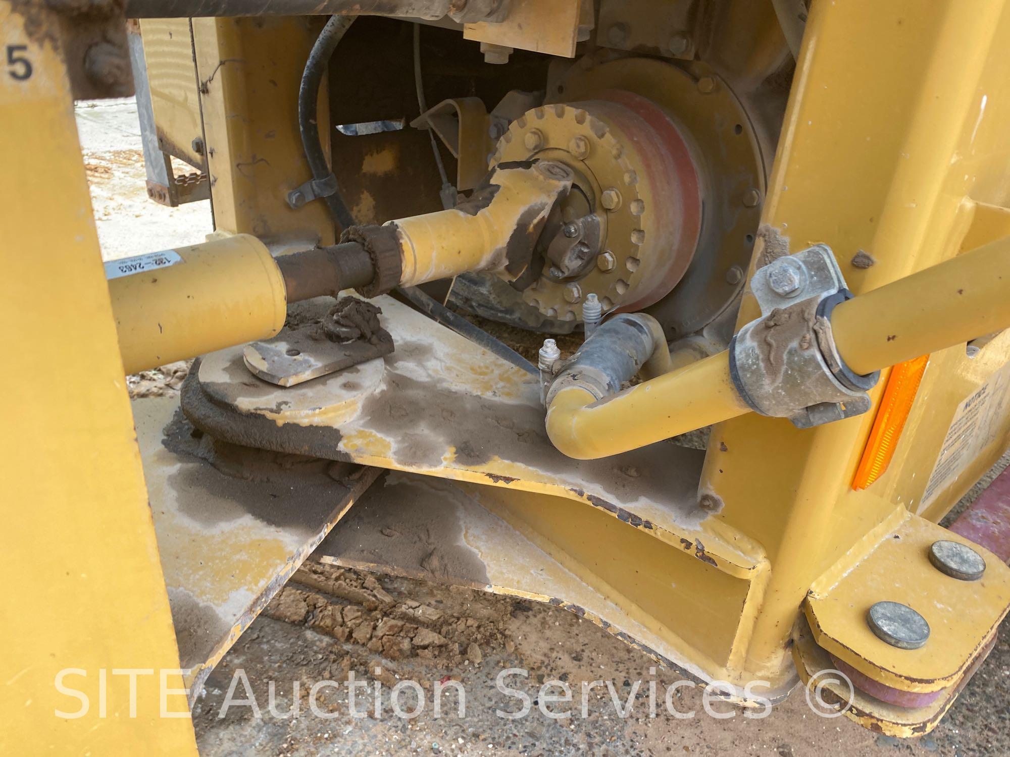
Which is more close to camera, point column 230, row 306 or point column 106, row 640? Tell me briefly.
Answer:
That's point column 106, row 640.
At what distance from the camera does the hose clamp located at column 798, row 345 appear? Roughly is fine. Tell me briefly.
Answer:
I'd estimate 111 cm.
Point column 824, row 144 — depth? Roughly is fine. Tell me briefly.
Answer:
I'd say 117 cm.
Estimate depth: point column 43, row 264. Roughly is fine. Tell me briefly.
Answer:
About 95 cm from the camera.
Please give distance of the hose clamp located at column 798, row 345 from point column 43, row 264. Roughly is fine. Tell me briefly.
Answer:
I'd say 70 cm.
